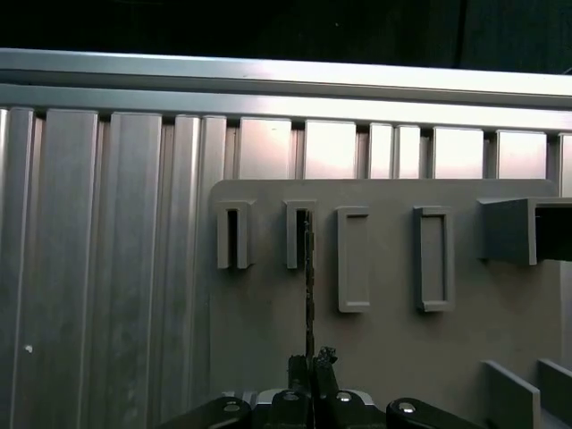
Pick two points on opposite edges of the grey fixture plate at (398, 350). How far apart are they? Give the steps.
Real size ≈ 20.8 cm
Edge pixels: (210, 300), (559, 300)
Size in pixels = 559 − 210 = 349 px
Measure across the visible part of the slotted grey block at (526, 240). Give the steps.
Real size ≈ 3.3 cm
Edge pixels: (526, 198), (526, 264)
Size in pixels = 264 − 198 = 66 px
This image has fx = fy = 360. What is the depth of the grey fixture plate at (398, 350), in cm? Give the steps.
Depth = focal length × real size ÷ size in pixels = 360 × 20.8 ÷ 349 = 21.5 cm
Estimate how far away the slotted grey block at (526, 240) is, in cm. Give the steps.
Depth = focal length × real size ÷ size in pixels = 360 × 3.3 ÷ 66 = 18.0 cm
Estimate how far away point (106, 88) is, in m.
0.213
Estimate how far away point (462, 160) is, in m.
0.215
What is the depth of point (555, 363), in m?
0.208
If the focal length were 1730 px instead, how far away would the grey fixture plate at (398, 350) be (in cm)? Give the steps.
Depth = focal length × real size ÷ size in pixels = 1730 × 20.8 ÷ 349 = 103.1 cm
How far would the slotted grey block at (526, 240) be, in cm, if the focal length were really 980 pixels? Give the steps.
Depth = focal length × real size ÷ size in pixels = 980 × 3.3 ÷ 66 = 49.0 cm
